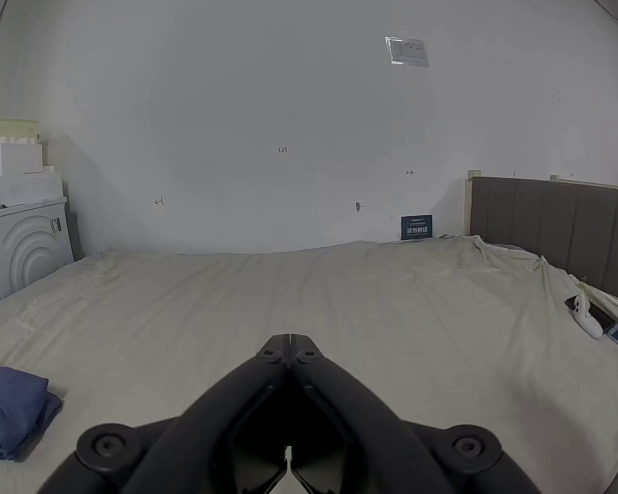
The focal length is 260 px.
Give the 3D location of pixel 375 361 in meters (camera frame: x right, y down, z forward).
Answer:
(0.124, 0.212, 0.448)

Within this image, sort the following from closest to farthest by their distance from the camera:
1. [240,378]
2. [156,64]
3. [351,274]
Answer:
[240,378], [351,274], [156,64]

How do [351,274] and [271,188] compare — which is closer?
[351,274]

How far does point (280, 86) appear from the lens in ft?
3.452

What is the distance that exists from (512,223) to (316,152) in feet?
2.972

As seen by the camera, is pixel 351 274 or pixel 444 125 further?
pixel 444 125

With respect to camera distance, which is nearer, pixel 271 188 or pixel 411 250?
pixel 411 250

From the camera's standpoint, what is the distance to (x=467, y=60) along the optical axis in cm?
103.5

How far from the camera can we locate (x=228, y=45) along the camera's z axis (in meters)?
0.971

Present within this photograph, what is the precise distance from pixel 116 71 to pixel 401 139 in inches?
61.73

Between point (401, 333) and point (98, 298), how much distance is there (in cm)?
86.0

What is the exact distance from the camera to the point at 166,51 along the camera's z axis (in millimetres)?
945

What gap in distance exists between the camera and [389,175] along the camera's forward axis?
119.2 centimetres

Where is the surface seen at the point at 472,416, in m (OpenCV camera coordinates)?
(0.246, 0.257, 0.294)

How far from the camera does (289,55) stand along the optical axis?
3.314 ft

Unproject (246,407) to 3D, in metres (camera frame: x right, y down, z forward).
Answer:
(-0.017, 0.047, 0.066)

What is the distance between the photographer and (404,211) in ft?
4.076

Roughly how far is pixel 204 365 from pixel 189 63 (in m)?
1.305

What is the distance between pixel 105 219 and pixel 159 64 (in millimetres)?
893

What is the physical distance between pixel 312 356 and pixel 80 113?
5.812ft

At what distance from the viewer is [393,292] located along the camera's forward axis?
2.300ft

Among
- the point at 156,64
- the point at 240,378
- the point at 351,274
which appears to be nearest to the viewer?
the point at 240,378

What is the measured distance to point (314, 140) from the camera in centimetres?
113.2
